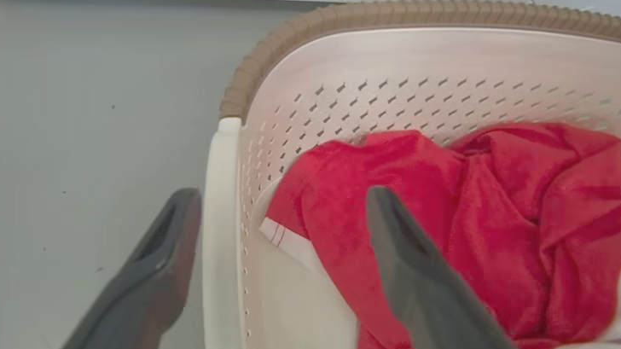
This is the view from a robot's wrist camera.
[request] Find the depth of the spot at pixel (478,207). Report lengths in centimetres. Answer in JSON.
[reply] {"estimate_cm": 26.3}
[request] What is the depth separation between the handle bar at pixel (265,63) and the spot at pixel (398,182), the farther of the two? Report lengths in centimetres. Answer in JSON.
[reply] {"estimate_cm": 11.5}
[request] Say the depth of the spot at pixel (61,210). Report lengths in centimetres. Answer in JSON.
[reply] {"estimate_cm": 27.0}
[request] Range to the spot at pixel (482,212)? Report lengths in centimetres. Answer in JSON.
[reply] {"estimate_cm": 26.2}
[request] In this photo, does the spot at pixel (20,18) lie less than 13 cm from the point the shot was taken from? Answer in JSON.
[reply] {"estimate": false}
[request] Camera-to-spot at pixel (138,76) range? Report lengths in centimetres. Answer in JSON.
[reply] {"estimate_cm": 30.1}
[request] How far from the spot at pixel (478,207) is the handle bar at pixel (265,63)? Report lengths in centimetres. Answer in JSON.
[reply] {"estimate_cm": 16.8}
